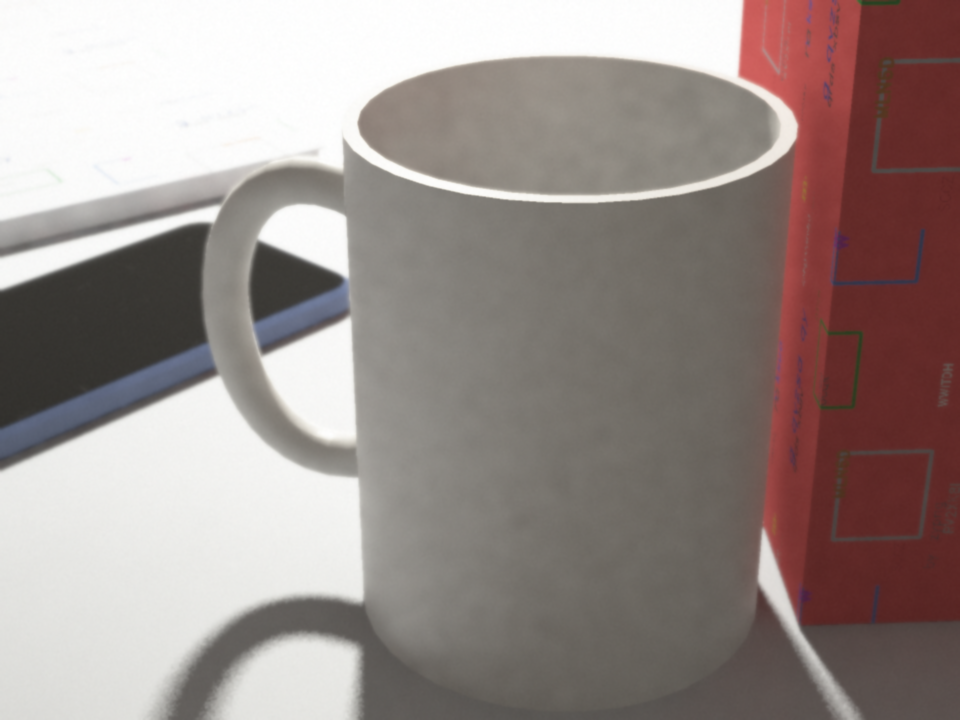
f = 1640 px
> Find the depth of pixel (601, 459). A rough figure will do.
30 cm
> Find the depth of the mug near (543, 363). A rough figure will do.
29 cm
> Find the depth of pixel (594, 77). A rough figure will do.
35 cm
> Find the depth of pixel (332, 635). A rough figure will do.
35 cm
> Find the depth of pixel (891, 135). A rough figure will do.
30 cm
